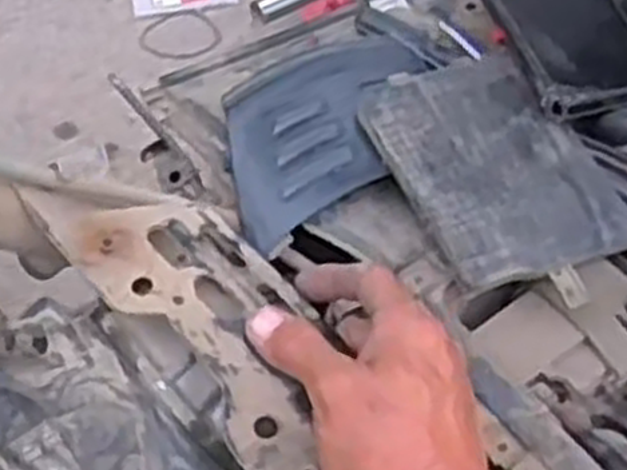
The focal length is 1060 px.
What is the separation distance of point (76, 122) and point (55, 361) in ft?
1.948

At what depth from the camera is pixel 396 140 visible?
65.1 centimetres

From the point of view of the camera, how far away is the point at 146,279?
53.3cm

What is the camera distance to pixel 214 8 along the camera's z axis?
1161 mm

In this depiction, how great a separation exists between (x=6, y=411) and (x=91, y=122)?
0.600 m

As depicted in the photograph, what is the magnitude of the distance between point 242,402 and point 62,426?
0.084 m

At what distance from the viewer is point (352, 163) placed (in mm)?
667

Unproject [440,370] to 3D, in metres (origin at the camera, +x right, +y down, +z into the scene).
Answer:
(0.054, 0.060, 0.479)

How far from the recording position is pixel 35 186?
0.554m

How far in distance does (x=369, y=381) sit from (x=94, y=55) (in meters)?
0.756

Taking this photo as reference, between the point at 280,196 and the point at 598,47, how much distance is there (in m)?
0.230

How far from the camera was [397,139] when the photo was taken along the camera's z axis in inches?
25.64

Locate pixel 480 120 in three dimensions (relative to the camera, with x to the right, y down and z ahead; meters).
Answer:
(0.101, -0.071, 0.677)

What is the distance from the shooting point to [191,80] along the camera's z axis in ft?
2.347

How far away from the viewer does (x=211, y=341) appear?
509mm

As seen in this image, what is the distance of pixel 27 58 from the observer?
1.127 meters

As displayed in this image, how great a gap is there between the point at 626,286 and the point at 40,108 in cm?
65.1

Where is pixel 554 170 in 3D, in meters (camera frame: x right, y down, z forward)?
(0.144, -0.039, 0.674)
